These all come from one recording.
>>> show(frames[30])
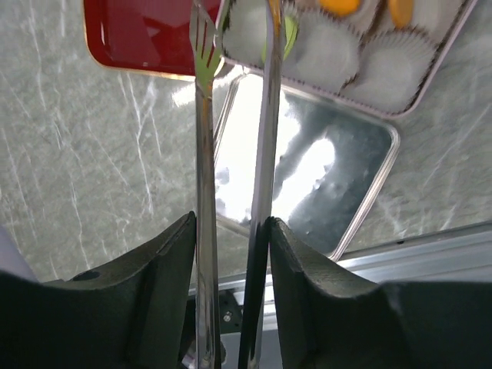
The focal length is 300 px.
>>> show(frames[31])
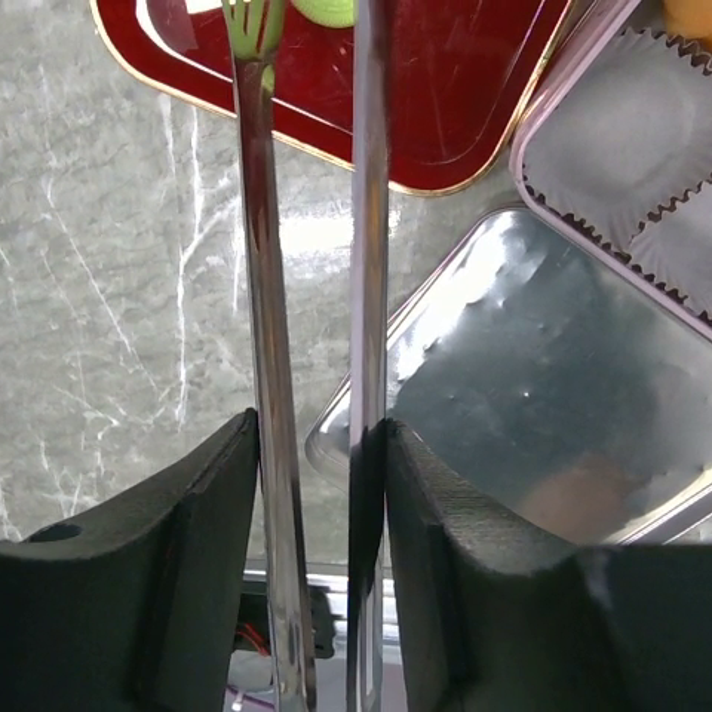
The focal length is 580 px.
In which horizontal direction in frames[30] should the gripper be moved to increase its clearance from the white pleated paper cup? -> left
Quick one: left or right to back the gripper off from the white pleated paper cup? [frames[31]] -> left
